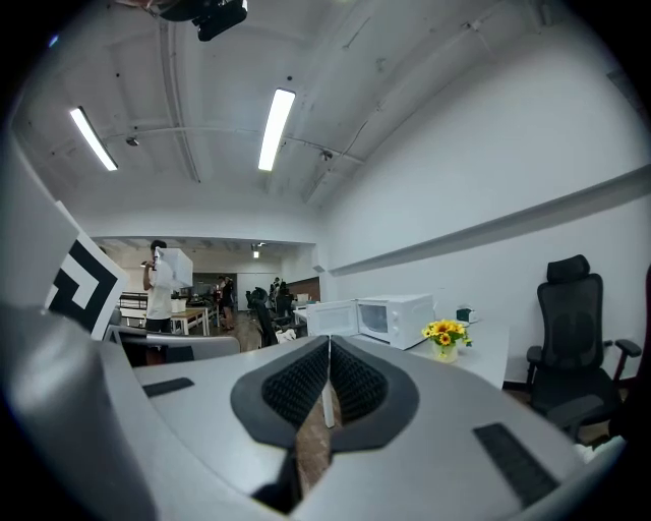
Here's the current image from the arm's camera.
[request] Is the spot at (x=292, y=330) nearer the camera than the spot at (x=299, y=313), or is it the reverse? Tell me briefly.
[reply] Closer: the spot at (x=292, y=330)
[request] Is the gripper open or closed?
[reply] slightly open
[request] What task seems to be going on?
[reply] using or closing the microwave
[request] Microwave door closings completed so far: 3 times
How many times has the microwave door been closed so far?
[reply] 3 times
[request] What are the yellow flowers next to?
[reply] The yellow flowers are next to the white microwave on the table.
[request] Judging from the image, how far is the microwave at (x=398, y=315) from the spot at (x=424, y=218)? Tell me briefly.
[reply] About 124 cm.
